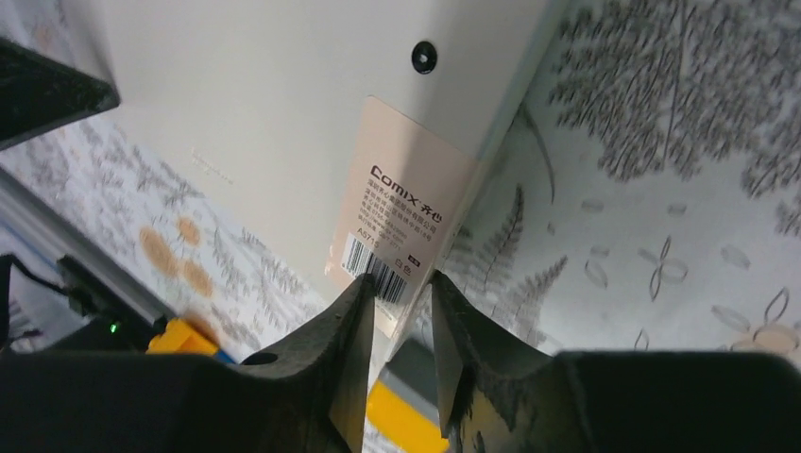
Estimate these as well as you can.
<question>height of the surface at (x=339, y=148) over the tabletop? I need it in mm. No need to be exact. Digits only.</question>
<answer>24</answer>
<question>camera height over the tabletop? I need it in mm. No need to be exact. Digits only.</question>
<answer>122</answer>
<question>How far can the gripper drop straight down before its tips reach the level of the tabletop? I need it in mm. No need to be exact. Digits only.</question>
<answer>18</answer>
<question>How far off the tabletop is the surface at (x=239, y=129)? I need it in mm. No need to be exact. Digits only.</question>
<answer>19</answer>
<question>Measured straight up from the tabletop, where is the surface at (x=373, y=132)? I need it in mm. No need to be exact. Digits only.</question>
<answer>26</answer>
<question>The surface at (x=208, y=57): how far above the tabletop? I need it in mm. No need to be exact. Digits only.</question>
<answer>18</answer>
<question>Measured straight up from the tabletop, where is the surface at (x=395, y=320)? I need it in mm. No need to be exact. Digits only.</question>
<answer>26</answer>
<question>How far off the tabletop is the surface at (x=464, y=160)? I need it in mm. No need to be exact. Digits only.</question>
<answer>29</answer>
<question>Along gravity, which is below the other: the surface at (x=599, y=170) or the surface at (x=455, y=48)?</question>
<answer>surface at (x=599, y=170)</answer>
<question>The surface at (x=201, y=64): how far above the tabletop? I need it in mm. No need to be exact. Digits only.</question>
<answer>17</answer>
